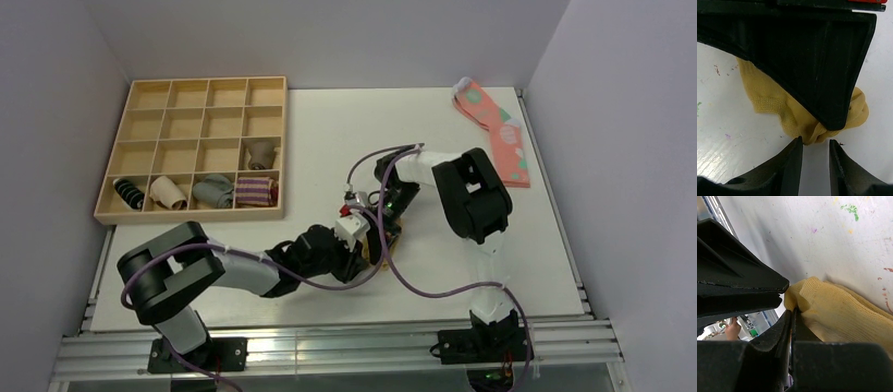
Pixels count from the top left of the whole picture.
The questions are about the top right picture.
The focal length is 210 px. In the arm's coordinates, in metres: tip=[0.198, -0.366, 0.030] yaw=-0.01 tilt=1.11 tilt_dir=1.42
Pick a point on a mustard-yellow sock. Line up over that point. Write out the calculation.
Mustard-yellow sock: at (767, 98)
Spot straight below the gripper: (812, 144)
Gap right in the image ≈ -0.034 m
Gap up in the image ≈ 0.032 m
Image right, in the arm's axes = (cos(yaw), sin(yaw)) = (cos(-0.01), sin(-0.01)) = (1.000, -0.010)
Image up, in the arm's axes = (-sin(yaw), cos(yaw)) = (0.010, 1.000)
Move = gap right × image right + gap up × image up = -0.034 × (1.000, -0.010) + 0.032 × (0.010, 1.000) = (-0.034, 0.032) m
Goal = tip + move = (0.198, -0.366) + (-0.034, 0.032) = (0.164, -0.334) m
Length of the move = √((-0.034)² + 0.032²) = 0.047 m
Already lined up (within 0.02 m)? 0.047 ≥ 0.02, so no
